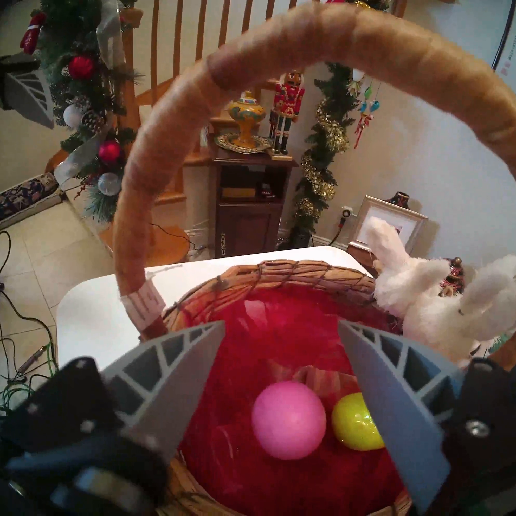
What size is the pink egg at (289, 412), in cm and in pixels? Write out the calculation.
True span: about 3.8 cm
Opposite edges: (289, 381), (289, 459)
Span in the image = 459 - 381 = 78 px
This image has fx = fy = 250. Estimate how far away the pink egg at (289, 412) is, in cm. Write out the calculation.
Distance from the camera = focal length * true span / span in the image = 250 * 3.8 / 78 = 12.2 cm
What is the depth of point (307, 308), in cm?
23.7
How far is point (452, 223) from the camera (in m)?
1.174
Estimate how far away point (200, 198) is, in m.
1.325
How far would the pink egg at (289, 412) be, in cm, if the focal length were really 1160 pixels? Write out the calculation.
Distance from the camera = focal length * true span / span in the image = 1160 * 3.8 / 78 = 56.5 cm
